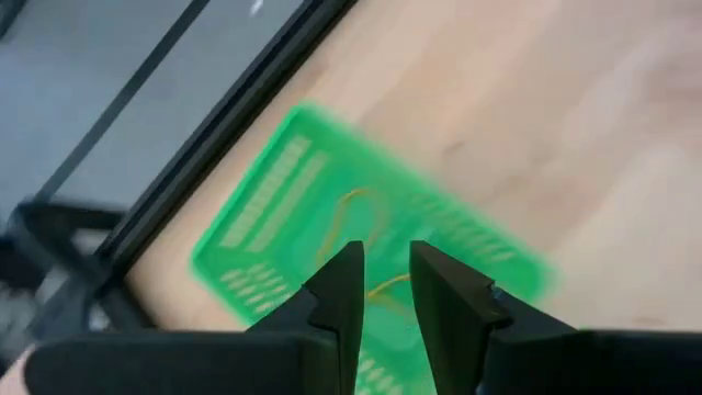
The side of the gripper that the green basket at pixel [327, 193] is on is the left.
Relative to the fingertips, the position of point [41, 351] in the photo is lower.
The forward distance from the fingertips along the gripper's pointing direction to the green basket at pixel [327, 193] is 0.131 m.
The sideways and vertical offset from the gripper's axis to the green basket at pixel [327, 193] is 0.029 m left and 0.022 m down.
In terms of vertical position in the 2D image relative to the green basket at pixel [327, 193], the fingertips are further down.
